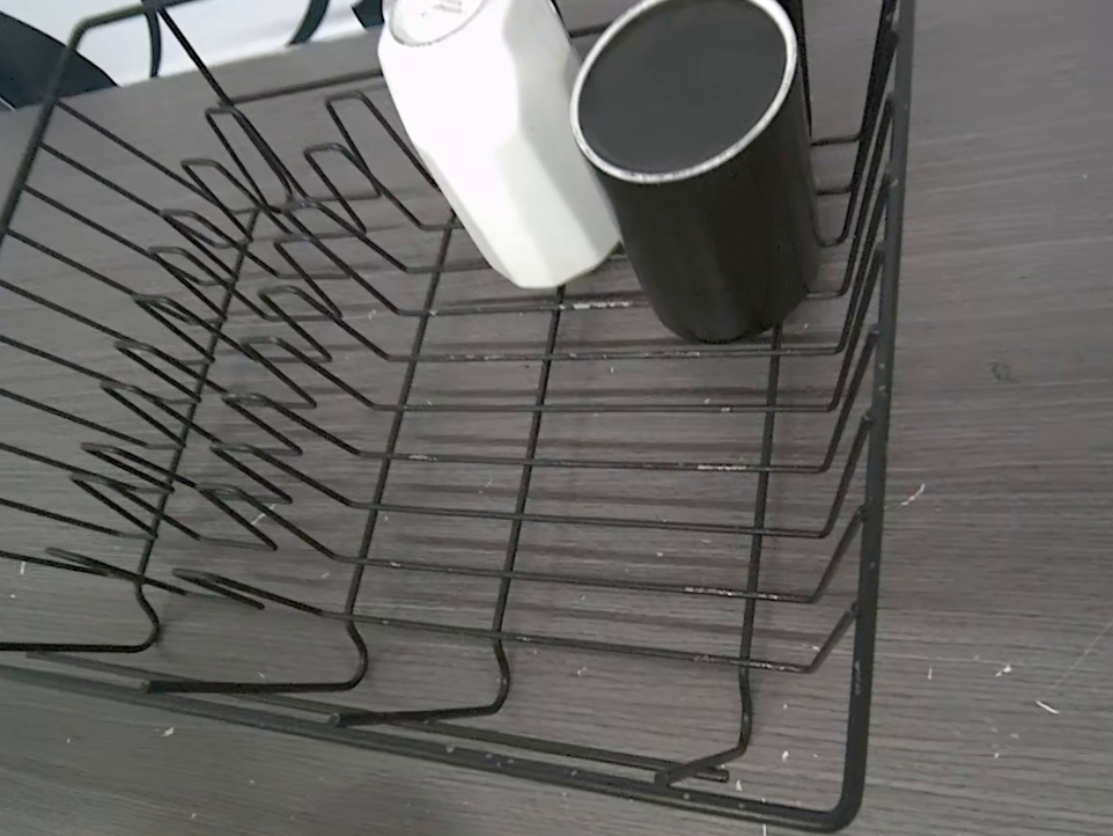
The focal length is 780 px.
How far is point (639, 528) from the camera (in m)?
0.353
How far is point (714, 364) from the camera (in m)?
0.367
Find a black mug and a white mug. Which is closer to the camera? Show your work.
Black mug: at (700, 165), depth ≈ 25.5 cm
White mug: at (498, 130), depth ≈ 31.0 cm
Comparison: 25.5 < 31.0
Answer: black mug
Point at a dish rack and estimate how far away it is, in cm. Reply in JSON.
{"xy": [413, 500], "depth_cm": 40.0}
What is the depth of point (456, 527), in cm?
38.6
